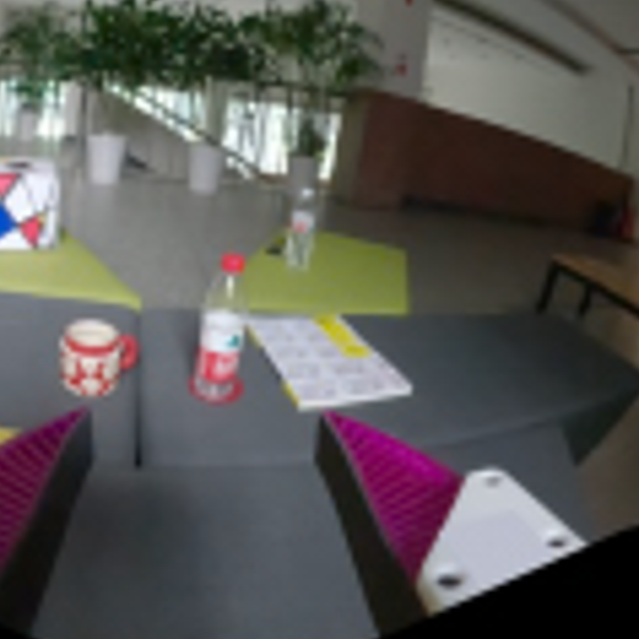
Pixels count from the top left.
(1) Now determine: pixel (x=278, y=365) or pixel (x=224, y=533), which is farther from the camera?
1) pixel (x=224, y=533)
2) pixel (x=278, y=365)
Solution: 2)
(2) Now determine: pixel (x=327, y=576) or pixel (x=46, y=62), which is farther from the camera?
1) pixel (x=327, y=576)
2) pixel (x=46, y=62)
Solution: 2)
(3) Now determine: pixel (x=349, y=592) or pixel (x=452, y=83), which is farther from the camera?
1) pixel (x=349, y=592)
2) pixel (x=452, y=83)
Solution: 2)
